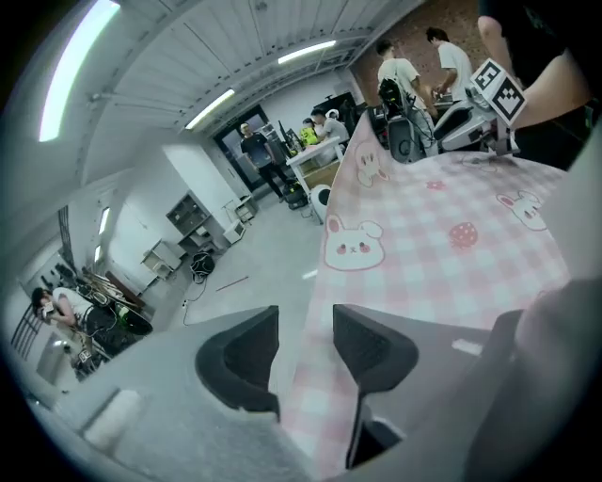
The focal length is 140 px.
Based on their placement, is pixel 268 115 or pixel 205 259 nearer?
pixel 205 259

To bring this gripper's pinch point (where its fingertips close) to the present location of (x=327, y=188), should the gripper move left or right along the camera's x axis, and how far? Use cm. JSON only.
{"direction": "right", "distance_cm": 26.8}

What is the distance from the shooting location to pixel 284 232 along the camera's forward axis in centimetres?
191.4

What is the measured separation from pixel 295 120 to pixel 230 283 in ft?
14.43

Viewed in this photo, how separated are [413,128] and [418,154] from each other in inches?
12.62

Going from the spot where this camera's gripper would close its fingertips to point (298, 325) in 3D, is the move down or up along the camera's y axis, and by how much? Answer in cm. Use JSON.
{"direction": "down", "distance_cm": 53.7}

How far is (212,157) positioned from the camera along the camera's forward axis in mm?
3116

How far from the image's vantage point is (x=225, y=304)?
1.37 metres

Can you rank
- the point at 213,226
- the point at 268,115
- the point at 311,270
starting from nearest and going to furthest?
the point at 311,270, the point at 213,226, the point at 268,115

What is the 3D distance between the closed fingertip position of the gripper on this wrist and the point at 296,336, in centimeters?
91.9

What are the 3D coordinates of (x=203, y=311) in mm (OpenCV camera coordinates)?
(-1223, 900, 1438)

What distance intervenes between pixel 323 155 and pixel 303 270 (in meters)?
1.71

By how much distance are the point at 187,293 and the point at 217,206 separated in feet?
5.87

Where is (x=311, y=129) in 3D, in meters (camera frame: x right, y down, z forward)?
(0.127, -1.406, 1.542)

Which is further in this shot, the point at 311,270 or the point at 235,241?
the point at 235,241

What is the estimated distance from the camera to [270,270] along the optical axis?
1.45m

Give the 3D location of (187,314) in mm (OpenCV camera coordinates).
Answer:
(-1606, 1070, 1522)

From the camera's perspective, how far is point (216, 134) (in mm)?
3352

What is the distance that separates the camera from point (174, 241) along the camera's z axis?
2572mm

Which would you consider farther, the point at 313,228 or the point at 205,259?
the point at 205,259

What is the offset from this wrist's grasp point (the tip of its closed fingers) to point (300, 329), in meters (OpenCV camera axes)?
(-0.017, 0.554, 0.736)

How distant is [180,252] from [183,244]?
0.67m

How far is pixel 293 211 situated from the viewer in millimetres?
2312

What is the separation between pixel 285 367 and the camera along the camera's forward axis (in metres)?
0.68

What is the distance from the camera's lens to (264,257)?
1.69 metres

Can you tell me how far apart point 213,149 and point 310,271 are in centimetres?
451.5

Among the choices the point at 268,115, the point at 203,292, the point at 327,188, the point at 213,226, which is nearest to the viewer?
the point at 327,188
